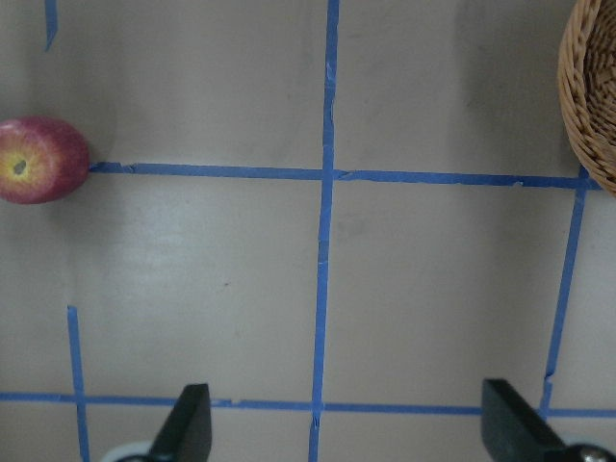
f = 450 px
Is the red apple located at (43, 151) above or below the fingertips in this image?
Above.
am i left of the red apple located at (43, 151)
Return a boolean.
False
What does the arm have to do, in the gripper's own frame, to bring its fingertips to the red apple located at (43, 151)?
Left: 222 mm; up: 98 mm; forward: 203 mm.
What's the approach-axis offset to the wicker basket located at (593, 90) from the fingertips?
Approximately 240 mm.
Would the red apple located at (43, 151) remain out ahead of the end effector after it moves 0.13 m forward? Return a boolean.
True
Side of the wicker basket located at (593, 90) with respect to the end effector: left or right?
Right.
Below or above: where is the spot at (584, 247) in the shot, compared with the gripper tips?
Above.
